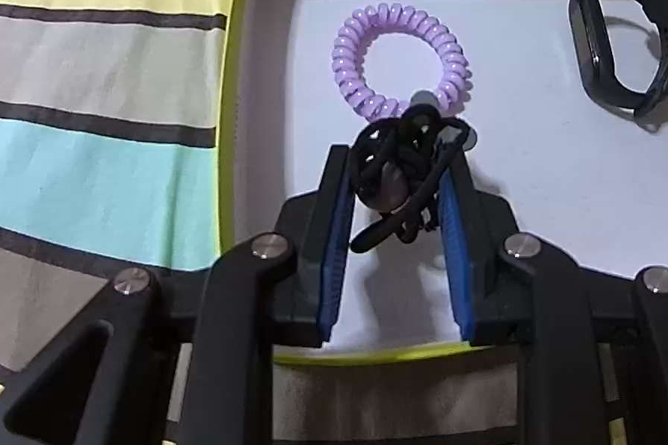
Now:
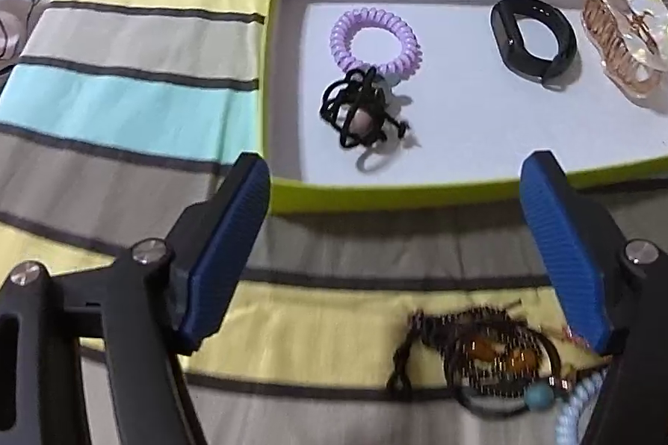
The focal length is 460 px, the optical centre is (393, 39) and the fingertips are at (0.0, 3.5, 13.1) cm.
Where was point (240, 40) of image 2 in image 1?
[195, 60]
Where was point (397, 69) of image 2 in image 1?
[436, 104]
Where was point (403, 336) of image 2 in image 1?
out of view
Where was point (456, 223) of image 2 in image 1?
[530, 345]
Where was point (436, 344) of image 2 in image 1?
out of view
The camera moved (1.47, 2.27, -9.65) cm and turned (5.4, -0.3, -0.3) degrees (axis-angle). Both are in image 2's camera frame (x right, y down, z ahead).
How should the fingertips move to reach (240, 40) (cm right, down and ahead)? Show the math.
Match in image 1: (195, 60)
Lens distortion: noticeable, but triangulation still works here
Corrected for the turn = (195, 60) rotated by (-5.4, 0.3, 0.3) degrees = (196, 103)
Parallax in y = 103 − 40 = 63 px
Pixels from centre = 103 − 39 = 64 px
Depth = (focal length × move down − pixels from centre × move ahead) / parallax = (460 × 2.27 − 64 × (-9.65)) / 63 = (1044.2 − (-617.6)) / 63 = 1661.8 / 63 = 26.4 cm
Right of the camera ≈ -9.1 cm
Down from the camera ≈ 0.1 cm
Offset = (right, down, depth) − fingertips = (-9.1, 0.1, 26.4) − (0.0, 3.5, 13.1) = (-9.1, -3.4, 13.3) cm
Between the fingers? no
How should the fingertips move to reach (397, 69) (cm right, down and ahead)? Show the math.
Match in image 1: (436, 104)
Lens distortion: small
Corrected for the turn = (436, 104) rotated by (-5.4, 0.3, 0.3) degrees = (439, 149)
Parallax in y = 149 − 69 = 80 px
Pixels from centre = 149 − 39 = 110 px
Depth = (focal length × move down − pixels from centre × move ahead) / parallax = (460 × 2.27 − 110 × (-9.65)) / 80 = (1044.2 − (-1061.5)) / 80 = 2105.7 / 80 = 26.3 cm
Right of the camera = (x − centre x) × depth / focal length = (397 − 393) × 26.3 / 460 = 0.2 cm
Down from the camera = (y − centre y) × depth / focal length = (69 − 39) × 26.3 / 460 = 1.7 cm
Offset = (right, down, depth) − fingertips = (0.2, 1.7, 26.3) − (0.0, 3.5, 13.1) = (0.2, -1.8, 13.2) cm
Between the fingers? no
